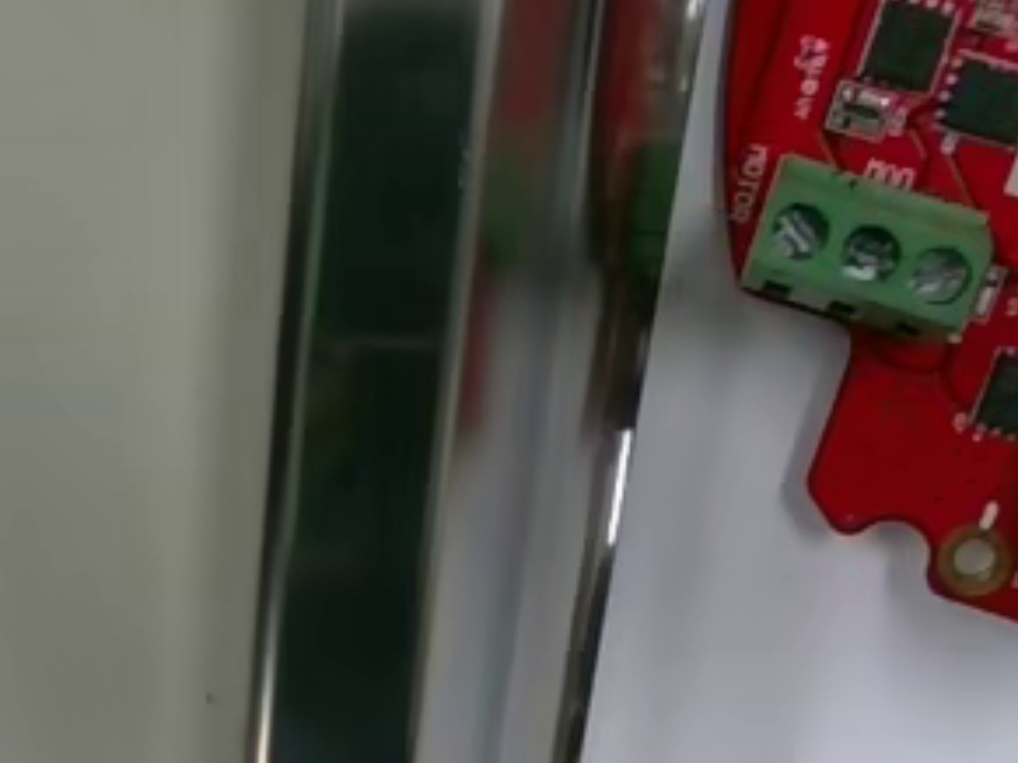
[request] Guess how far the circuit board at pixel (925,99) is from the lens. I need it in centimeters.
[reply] The camera is 10.3 centimeters from the circuit board at pixel (925,99).
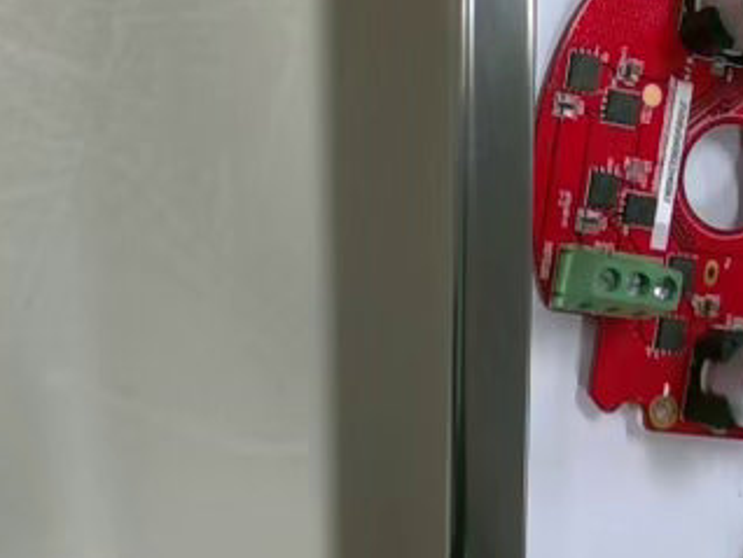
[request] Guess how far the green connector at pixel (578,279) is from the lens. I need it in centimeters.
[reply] The camera is 14.3 centimeters from the green connector at pixel (578,279).
